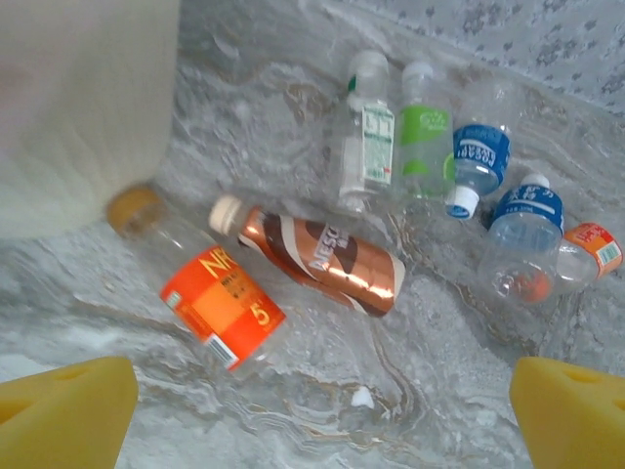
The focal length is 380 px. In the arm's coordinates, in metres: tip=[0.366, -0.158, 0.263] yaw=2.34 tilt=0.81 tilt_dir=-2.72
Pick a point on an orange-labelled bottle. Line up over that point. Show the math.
Orange-labelled bottle: pixel (220, 308)
Spot straight below the gripper: (233, 363)
Offset right in the picture ≈ -0.012 m
Offset up in the picture ≈ 0.037 m
Picture right, in the arm's axes = (cos(yaw), sin(yaw)) = (cos(2.34), sin(2.34)) = (-0.696, 0.718)
Picture up, in the arm's axes = (-sin(yaw), cos(yaw)) = (-0.718, -0.696)
Move = offset right × picture right + offset up × picture up = -0.012 × (-0.696, 0.718) + 0.037 × (-0.718, -0.696) = (-0.018, -0.034) m
New position = tip + move = (0.366, -0.158) + (-0.018, -0.034) = (0.348, -0.192) m
Distance to move = √((-0.018)² + (-0.034)²) = 0.038 m
Lined up to begin with (within 0.02 m)? 0.038 ≥ 0.02, so no
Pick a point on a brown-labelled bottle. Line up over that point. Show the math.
Brown-labelled bottle: pixel (317, 259)
Spot straight below the gripper: (233, 363)
Offset right in the picture ≈ 0.060 m
Offset up in the picture ≈ 0.077 m
Picture right, in the arm's axes = (cos(yaw), sin(yaw)) = (cos(2.34), sin(2.34)) = (-0.696, 0.718)
Picture up, in the arm's axes = (-sin(yaw), cos(yaw)) = (-0.718, -0.696)
Move = offset right × picture right + offset up × picture up = 0.060 × (-0.696, 0.718) + 0.077 × (-0.718, -0.696) = (-0.097, -0.011) m
New position = tip + move = (0.366, -0.158) + (-0.097, -0.011) = (0.269, -0.169) m
Distance to move = √((-0.097)² + (-0.011)²) = 0.098 m
Lined up to begin with (within 0.02 m)? 0.098 ≥ 0.02, so no
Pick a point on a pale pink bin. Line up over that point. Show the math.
Pale pink bin: pixel (78, 107)
Spot straight below the gripper: (233, 363)
Offset right in the picture ≈ -0.084 m
Offset up in the picture ≈ 0.105 m
Picture right, in the arm's axes = (cos(yaw), sin(yaw)) = (cos(2.34), sin(2.34)) = (-0.696, 0.718)
Picture up, in the arm's axes = (-sin(yaw), cos(yaw)) = (-0.718, -0.696)
Move = offset right × picture right + offset up × picture up = -0.084 × (-0.696, 0.718) + 0.105 × (-0.718, -0.696) = (-0.017, -0.133) m
New position = tip + move = (0.366, -0.158) + (-0.017, -0.133) = (0.349, -0.291) m
Distance to move = √((-0.017)² + (-0.133)²) = 0.134 m
Lined up to begin with (within 0.02 m)? 0.134 ≥ 0.02, so no
